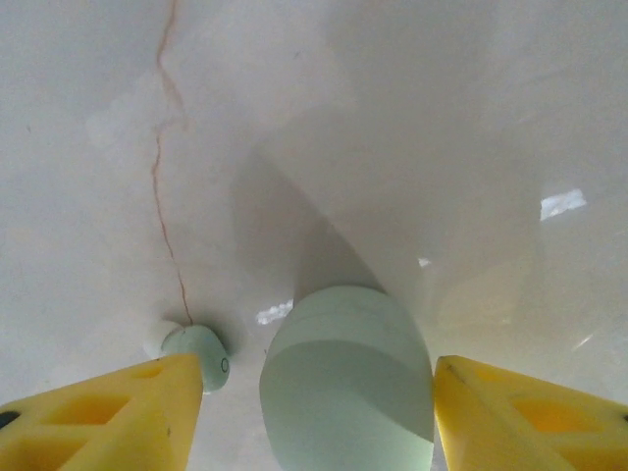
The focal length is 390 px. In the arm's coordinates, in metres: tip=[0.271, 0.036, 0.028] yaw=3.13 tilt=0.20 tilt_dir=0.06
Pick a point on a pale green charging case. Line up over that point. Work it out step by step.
Pale green charging case: pixel (345, 383)
Spot straight below the gripper: (317, 373)
Offset right in the image ≈ 0.008 m
Offset up in the image ≈ 0.017 m, ignoring height (the point only appears below the landing spot because of the viewpoint)
Image right, in the arm's axes = (cos(yaw), sin(yaw)) = (cos(3.13), sin(3.13)) = (-1.000, 0.012)
Image up, in the arm's axes = (-sin(yaw), cos(yaw)) = (-0.012, -1.000)
Move = offset right × image right + offset up × image up = 0.008 × (-1.000, 0.012) + 0.017 × (-0.012, -1.000) = (-0.008, -0.017) m
New position = tip + move = (0.271, 0.036) + (-0.008, -0.017) = (0.263, 0.019) m
Distance to move = √((-0.008)² + (-0.017)²) = 0.019 m
Lined up already (within 0.02 m)? 0.019 < 0.02, so yes
